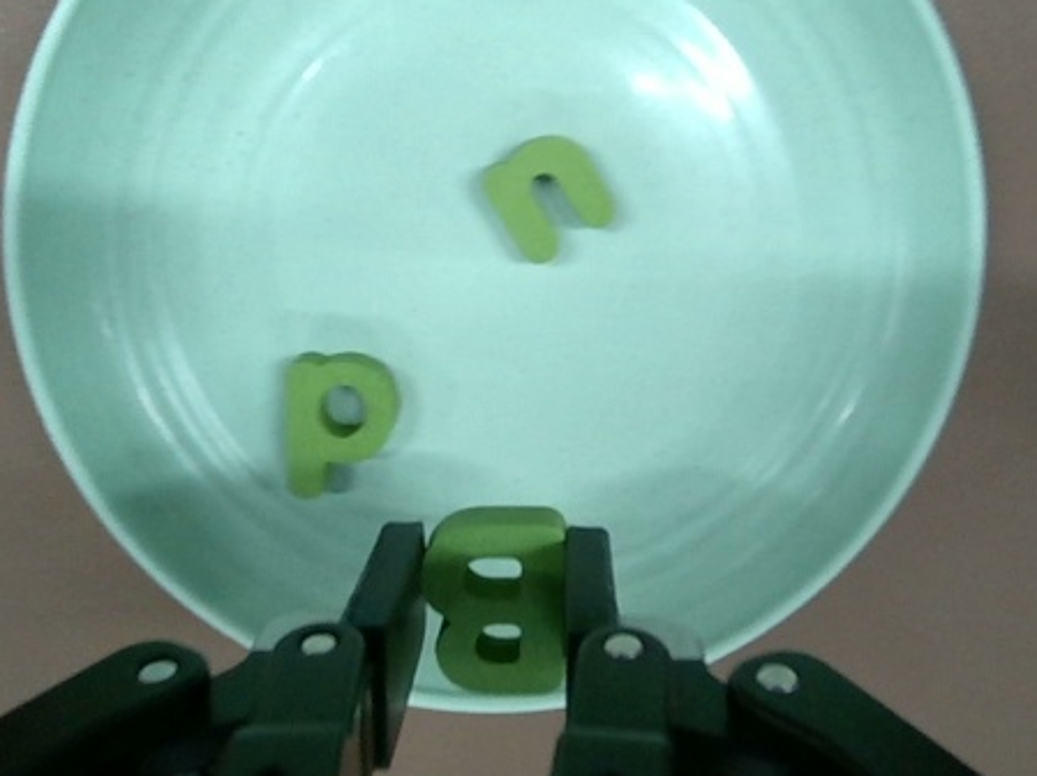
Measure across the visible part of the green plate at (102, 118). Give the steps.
Real size ~ 19.3 cm
Edge pixels: (6, 179), (985, 213)
Size in pixels = sqrt((985 - 6)**2 + (213 - 179)**2) = 980 px
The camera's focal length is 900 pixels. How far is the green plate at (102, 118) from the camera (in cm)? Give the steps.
Distance = focal length * real size / size in pixels = 900 * 19.3 / 980 = 17.7 cm
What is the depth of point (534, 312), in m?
0.21
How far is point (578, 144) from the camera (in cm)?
19.6
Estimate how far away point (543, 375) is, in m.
0.21
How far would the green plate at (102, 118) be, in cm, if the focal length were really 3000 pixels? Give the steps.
Distance = focal length * real size / size in pixels = 3000 * 19.3 / 980 = 59.1 cm
